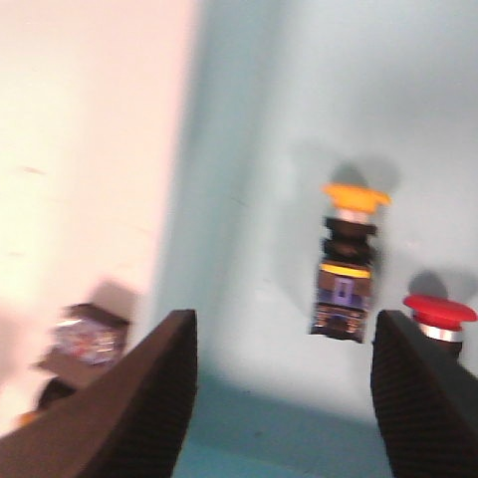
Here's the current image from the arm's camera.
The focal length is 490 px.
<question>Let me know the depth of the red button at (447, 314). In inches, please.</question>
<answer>Roughly 9.5 inches</answer>
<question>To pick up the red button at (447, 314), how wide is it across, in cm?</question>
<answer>Roughly 1.4 centimeters</answer>
